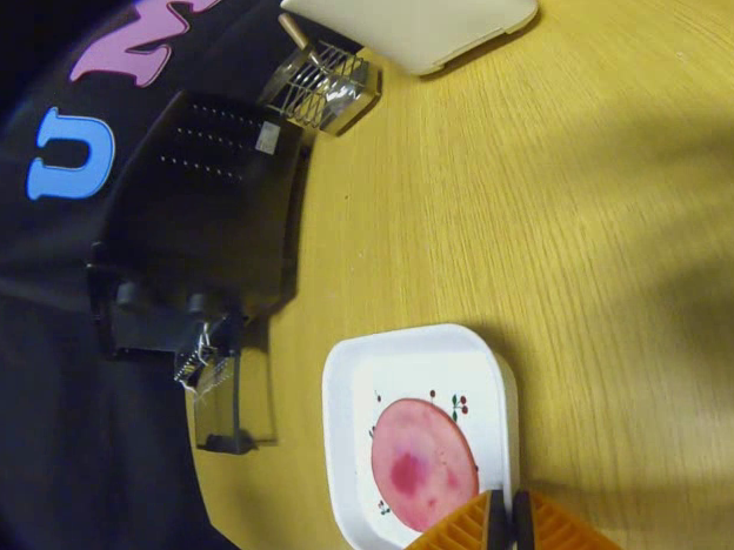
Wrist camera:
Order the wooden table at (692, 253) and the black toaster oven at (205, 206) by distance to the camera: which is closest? The wooden table.
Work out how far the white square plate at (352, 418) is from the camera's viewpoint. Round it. ~24 cm.
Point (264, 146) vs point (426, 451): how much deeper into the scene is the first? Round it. ~24 cm.
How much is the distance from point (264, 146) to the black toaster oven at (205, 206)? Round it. ~12 cm.
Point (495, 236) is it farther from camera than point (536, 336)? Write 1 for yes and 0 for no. 1
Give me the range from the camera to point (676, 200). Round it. ~12 cm.
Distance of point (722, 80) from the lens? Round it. ~11 cm.
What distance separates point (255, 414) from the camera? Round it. ~41 cm.
